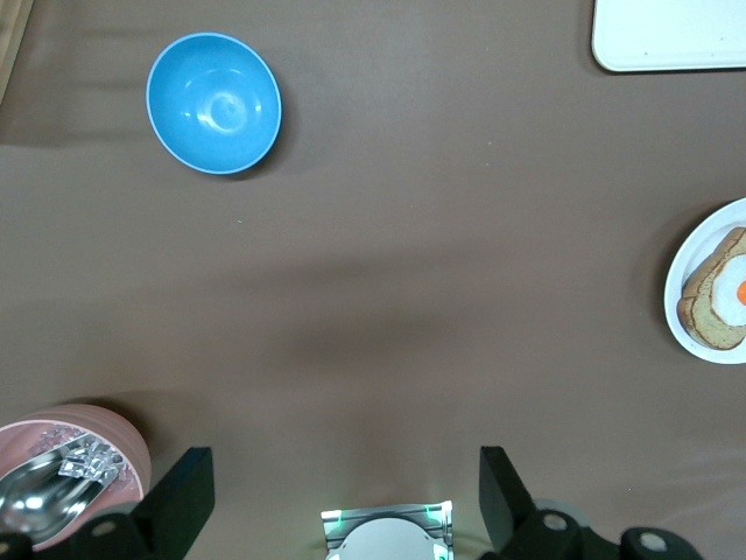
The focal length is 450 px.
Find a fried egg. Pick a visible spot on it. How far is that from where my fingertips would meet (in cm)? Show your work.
Where the fingertips would meet: pixel (348, 455), depth ≈ 16.4 cm
Fried egg: pixel (729, 286), depth ≈ 56.1 cm
Forward = object depth - fingertip depth = 56.1 - 16.4 = 39.7 cm
Right of the fingertips ≈ 45.2 cm
Down from the fingertips ≈ -6.1 cm
Straight-line distance = √(forward² + right² + down²) = √(39.7² + 45.2² + (-6.1)²) = 60.5 cm
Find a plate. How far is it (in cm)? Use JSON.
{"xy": [711, 232], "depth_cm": 55.9}
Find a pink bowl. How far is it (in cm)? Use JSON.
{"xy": [19, 436], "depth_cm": 56.5}
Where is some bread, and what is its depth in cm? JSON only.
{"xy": [703, 323], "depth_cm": 56.3}
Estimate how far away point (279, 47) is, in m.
0.493
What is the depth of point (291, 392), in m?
0.610
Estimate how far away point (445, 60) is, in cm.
50.6
